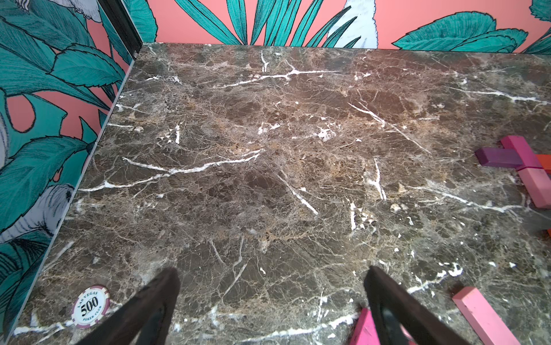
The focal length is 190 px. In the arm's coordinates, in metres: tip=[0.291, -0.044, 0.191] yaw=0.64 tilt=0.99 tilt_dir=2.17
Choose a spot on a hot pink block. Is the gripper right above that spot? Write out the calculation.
Hot pink block: pixel (364, 328)
Spot straight below the gripper: (264, 281)
Gap right in the picture ~ 0.114 m
Gap up in the picture ~ -0.045 m
Picture right, in the arm's axes = (cos(yaw), sin(yaw)) = (cos(0.64), sin(0.64)) = (0.802, 0.597)
Picture up, in the arm's axes = (-sin(yaw), cos(yaw)) = (-0.597, 0.802)
Move = gap right * picture right + gap up * picture up = 0.114 * (0.802, 0.597) + (-0.045) * (-0.597, 0.802) = (0.118, 0.032) m
Target = tip + move = (0.291, -0.044) + (0.118, 0.032) = (0.409, -0.012) m
Length of the move = sqrt(0.118**2 + 0.032**2) = 0.122 m
Lined up (within 0.02 m)? 0.122 >= 0.02, so no
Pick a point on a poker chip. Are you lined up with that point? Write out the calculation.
Poker chip: pixel (90, 305)
Spot straight below the gripper: (264, 281)
Gap right in the picture ~ -0.208 m
Gap up in the picture ~ -0.022 m
Picture right, in the arm's axes = (cos(yaw), sin(yaw)) = (cos(0.64), sin(0.64)) = (0.802, 0.597)
Picture up, in the arm's axes = (-sin(yaw), cos(yaw)) = (-0.597, 0.802)
Move = gap right * picture right + gap up * picture up = -0.208 * (0.802, 0.597) + (-0.022) * (-0.597, 0.802) = (-0.154, -0.142) m
Target = tip + move = (0.291, -0.044) + (-0.154, -0.142) = (0.137, -0.186) m
Length of the move = sqrt((-0.154)**2 + (-0.142)**2) = 0.209 m
Lined up (within 0.02 m)? 0.209 >= 0.02, so no
